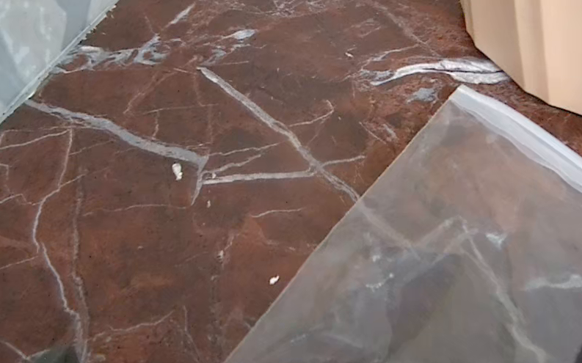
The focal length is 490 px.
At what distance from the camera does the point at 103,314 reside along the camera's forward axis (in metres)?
0.195

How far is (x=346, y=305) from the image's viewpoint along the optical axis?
185mm

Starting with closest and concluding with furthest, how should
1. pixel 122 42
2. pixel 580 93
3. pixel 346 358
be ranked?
pixel 346 358 → pixel 580 93 → pixel 122 42

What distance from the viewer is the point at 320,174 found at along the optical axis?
0.218 m

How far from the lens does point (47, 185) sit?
230mm

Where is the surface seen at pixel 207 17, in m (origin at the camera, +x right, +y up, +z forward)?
(-0.049, 0.092, 0.287)

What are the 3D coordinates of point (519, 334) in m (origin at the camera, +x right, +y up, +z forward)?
(0.079, -0.048, 0.174)

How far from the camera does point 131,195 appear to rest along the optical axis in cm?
22.2

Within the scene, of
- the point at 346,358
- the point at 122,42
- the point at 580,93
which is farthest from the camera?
the point at 122,42

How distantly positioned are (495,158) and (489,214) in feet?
0.089

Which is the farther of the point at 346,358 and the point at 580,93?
the point at 580,93

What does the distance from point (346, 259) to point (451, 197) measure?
5.1 cm

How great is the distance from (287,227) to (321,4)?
14.2cm

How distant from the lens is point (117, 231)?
0.699ft

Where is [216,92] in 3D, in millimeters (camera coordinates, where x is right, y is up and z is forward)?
(-37, 44, 252)

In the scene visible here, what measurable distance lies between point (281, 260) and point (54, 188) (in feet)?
0.354

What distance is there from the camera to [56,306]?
7.79 inches

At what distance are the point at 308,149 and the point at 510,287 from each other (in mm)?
97

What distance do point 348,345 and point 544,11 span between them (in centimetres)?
14.2

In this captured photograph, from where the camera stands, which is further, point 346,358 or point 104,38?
point 104,38

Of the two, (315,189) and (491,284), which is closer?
(491,284)

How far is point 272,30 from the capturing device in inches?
10.79

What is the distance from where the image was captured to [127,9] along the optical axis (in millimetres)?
297
